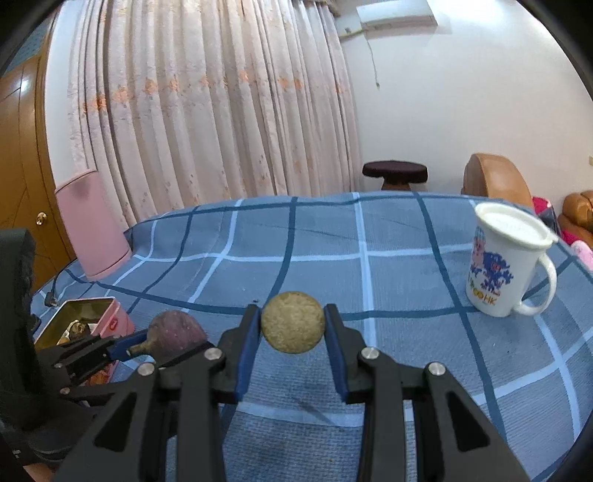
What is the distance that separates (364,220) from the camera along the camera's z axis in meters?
0.318

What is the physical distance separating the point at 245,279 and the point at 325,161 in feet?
6.210

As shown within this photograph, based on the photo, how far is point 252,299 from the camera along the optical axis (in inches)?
9.99

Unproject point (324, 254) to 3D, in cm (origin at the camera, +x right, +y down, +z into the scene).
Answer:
(4.7, 0.1, 30.6)

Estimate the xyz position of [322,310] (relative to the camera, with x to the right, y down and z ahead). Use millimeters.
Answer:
(17, 29, 113)

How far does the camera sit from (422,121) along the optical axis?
169.0 cm

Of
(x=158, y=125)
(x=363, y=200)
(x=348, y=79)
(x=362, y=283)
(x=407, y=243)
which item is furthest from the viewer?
(x=348, y=79)

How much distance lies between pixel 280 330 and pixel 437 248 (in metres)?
0.263

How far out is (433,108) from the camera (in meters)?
1.536

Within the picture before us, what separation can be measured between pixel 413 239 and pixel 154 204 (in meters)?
1.126

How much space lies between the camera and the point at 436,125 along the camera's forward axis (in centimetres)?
162.1

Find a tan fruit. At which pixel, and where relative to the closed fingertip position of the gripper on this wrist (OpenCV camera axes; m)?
(293, 322), offset (0.001, -0.005, -0.026)

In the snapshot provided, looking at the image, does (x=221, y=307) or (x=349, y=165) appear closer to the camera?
(x=221, y=307)

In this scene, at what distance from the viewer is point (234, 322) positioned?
225 millimetres

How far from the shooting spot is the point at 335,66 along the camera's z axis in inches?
64.46

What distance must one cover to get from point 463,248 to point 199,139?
4.203 feet

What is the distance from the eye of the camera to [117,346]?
12.0cm

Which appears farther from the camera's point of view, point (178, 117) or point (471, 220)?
point (178, 117)
